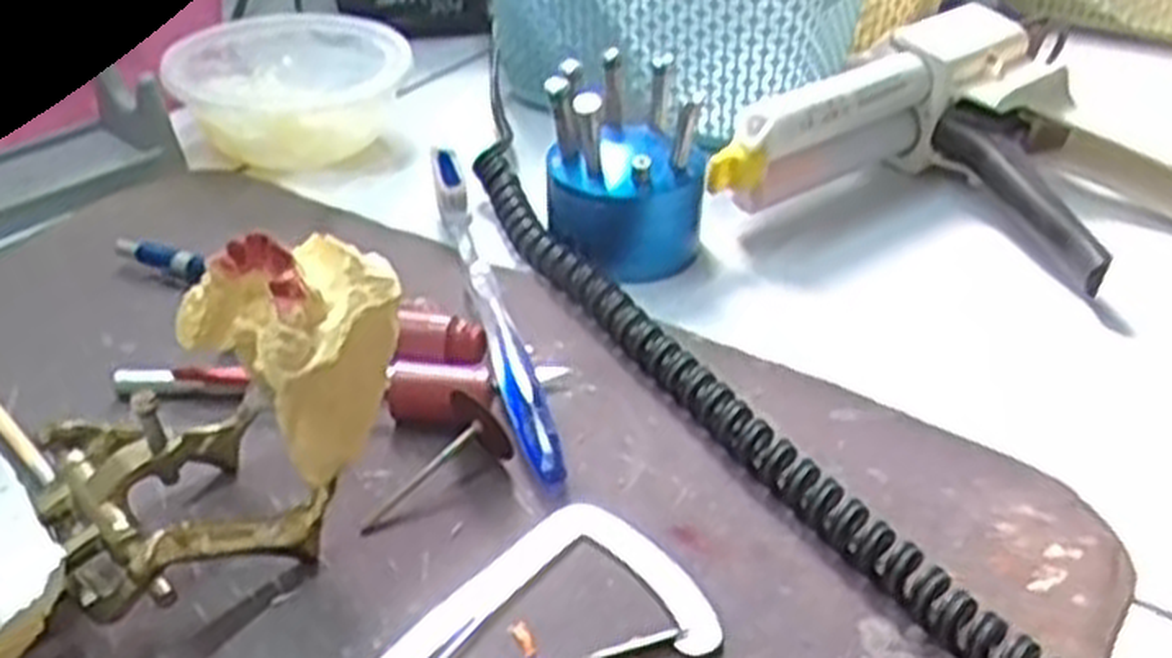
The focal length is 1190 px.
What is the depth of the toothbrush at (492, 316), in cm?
40.7
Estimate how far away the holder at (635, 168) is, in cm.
44.6
